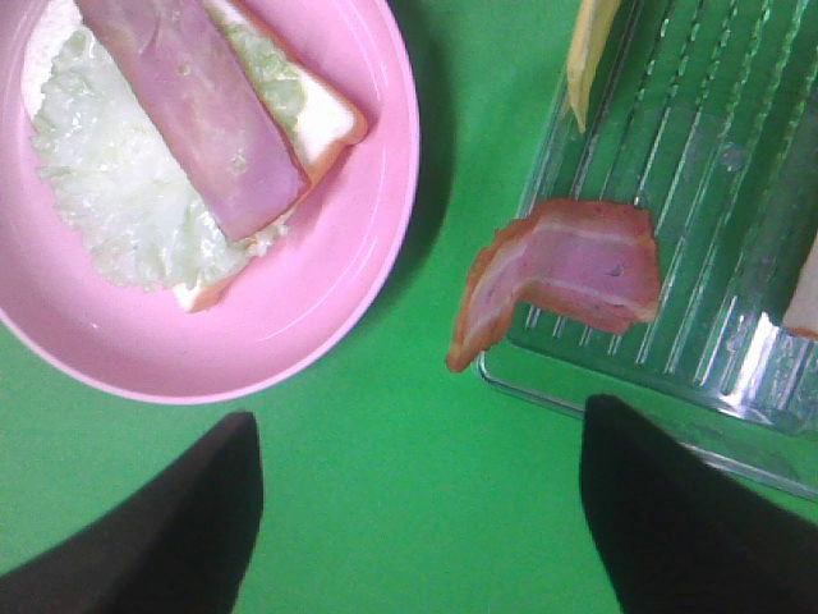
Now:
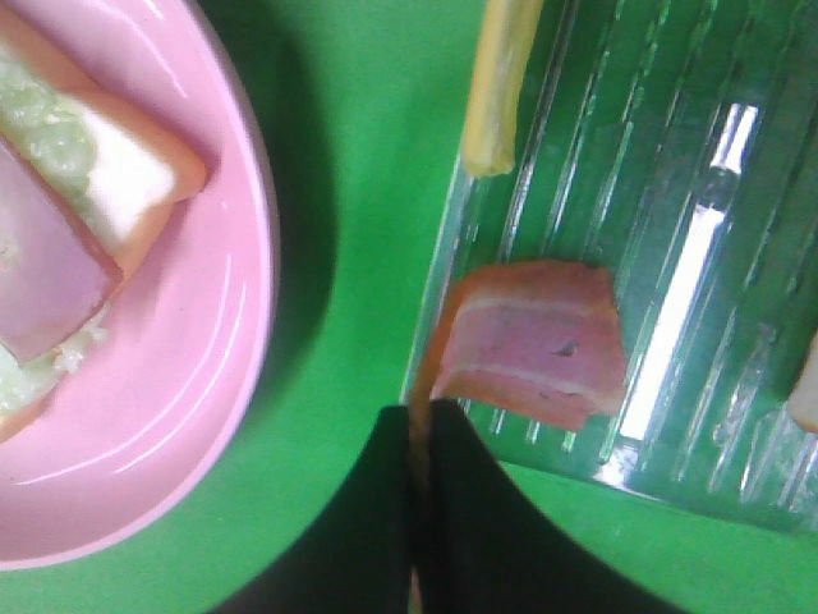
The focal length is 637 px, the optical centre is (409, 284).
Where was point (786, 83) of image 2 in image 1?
[780, 86]
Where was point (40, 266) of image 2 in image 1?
[259, 172]
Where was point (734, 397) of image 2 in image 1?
[742, 315]
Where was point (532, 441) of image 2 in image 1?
[584, 345]
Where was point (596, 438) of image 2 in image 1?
[635, 344]
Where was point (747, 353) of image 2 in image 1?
[752, 281]
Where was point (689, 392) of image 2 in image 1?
[708, 311]
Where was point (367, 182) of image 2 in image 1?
[478, 142]
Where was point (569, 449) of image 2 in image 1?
[613, 352]
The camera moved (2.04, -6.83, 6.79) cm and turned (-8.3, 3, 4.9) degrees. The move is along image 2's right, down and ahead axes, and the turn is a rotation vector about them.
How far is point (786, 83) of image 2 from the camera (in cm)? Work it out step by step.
In image 1: (780, 86)
Lens distortion: small
Without the rotation = (780, 86) rotated by (8.3, -3, -4.9) degrees = (735, -45)
Shift in y = -45 - 83 = -128 px
Pixels from centre = -45 - 284 = -329 px
Depth = (focal length * move down - pixels from centre * move ahead) / shift = (637 * (-6.83) - (-329) * 6.79) / (-128) = (-4350.71 - (-2233.91)) / (-128) = -2116.8 / (-128) = 16.5 cm
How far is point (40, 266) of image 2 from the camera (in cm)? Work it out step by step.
In image 1: (259, 172)
Lens distortion: small
Without the rotation = (259, 172) rotated by (8.3, -3, -4.9) degrees = (204, 87)
Shift in y = 87 - 266 = -179 px
Pixels from centre = 87 - 284 = -197 px
Depth = (focal length * move down - pixels from centre * move ahead) / shift = (637 * (-6.83) - (-197) * 6.79) / (-179) = (-4350.71 - (-1337.63)) / (-179) = -3013.08 / (-179) = 16.8 cm
